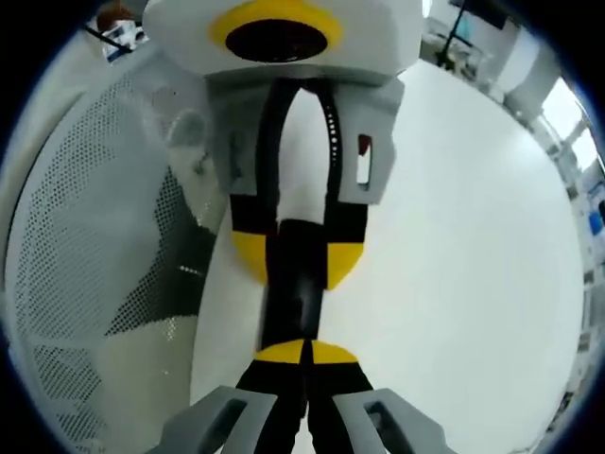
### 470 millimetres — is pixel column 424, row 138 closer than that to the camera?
Yes

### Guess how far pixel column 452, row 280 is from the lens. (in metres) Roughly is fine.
About 0.16 metres

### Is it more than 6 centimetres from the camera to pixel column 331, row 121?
Yes

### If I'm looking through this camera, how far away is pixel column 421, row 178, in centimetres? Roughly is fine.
About 19 centimetres

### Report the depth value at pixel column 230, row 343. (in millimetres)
About 143 millimetres

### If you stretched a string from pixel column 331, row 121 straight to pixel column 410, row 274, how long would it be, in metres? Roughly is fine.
About 0.15 metres

